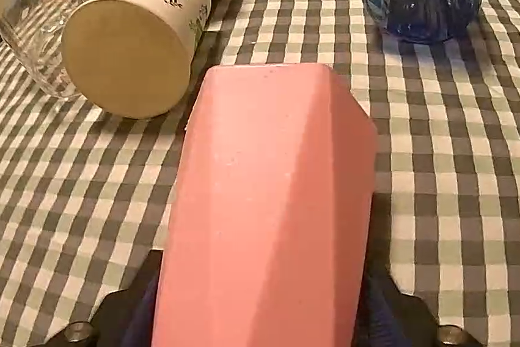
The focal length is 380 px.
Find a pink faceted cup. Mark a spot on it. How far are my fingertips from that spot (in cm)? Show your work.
Where the fingertips would meet: at (268, 266), depth ≈ 12.9 cm
Pink faceted cup: at (266, 235), depth ≈ 8.4 cm
Ahead = object depth − fingertip depth = 8.4 − 12.9 = -4.5 cm
Right of the fingertips ≈ -0.1 cm
Down from the fingertips ≈ -2.0 cm
Distance = √(ahead² + right² + down²) = √((-4.5)² + (-0.1)² + (-2.0)²) = 4.9 cm
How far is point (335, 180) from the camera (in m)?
0.094
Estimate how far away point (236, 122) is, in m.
0.100
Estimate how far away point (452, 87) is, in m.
0.176
